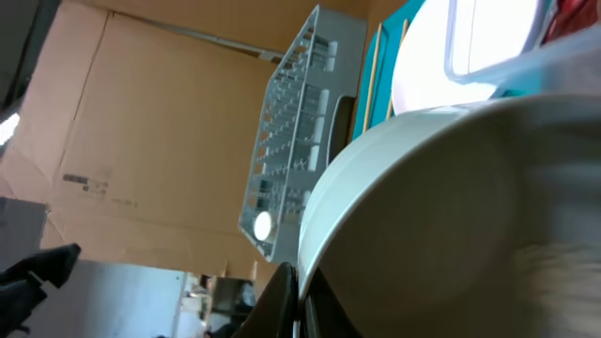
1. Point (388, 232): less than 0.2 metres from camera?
yes
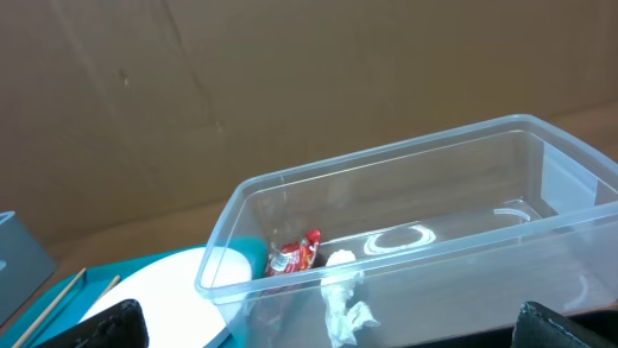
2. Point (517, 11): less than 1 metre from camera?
yes
